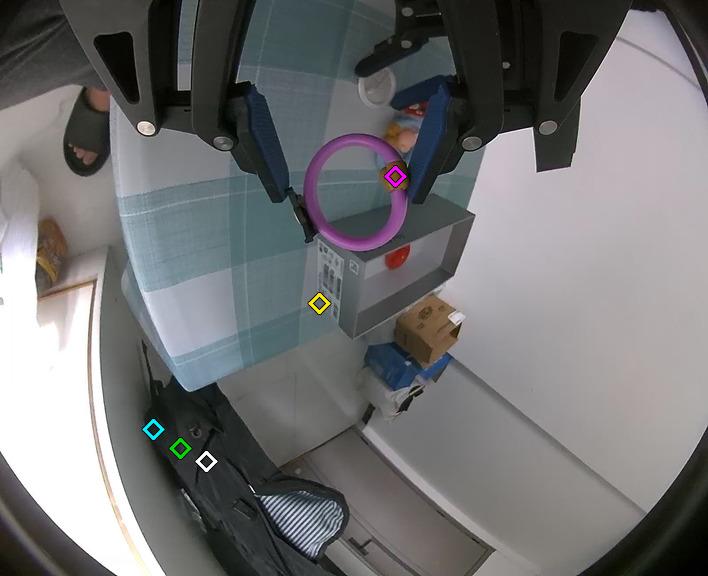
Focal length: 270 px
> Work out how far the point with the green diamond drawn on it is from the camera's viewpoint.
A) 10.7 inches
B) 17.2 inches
A)
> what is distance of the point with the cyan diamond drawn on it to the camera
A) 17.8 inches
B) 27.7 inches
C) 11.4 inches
C)
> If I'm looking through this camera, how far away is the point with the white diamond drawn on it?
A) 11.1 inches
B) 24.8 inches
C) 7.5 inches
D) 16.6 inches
A)
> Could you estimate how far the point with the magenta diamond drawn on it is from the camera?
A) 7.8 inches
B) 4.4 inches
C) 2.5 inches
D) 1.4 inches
B)
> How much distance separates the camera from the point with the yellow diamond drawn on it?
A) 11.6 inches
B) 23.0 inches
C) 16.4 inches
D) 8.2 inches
A)
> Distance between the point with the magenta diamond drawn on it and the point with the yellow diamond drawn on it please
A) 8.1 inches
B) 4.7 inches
A)
